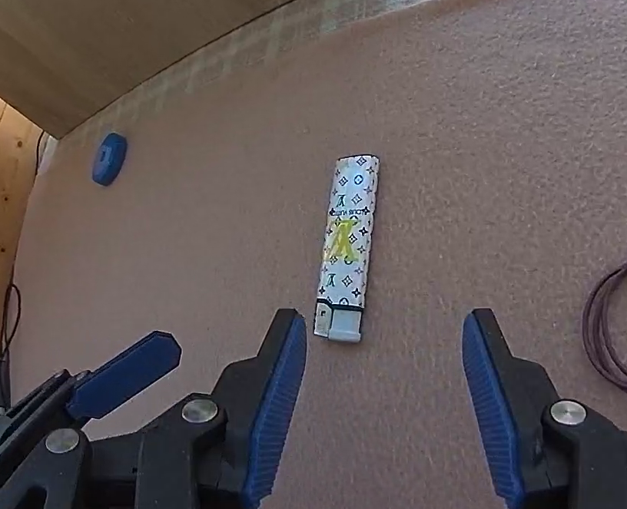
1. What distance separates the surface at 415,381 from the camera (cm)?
approximately 17.8 cm
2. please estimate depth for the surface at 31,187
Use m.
approximately 0.651 m
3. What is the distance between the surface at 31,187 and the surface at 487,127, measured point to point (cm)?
approximately 70.3 cm
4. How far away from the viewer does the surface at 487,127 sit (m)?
approximately 0.180 m
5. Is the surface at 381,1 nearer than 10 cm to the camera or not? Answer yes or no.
no
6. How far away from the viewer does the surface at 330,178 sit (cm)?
approximately 23.1 cm
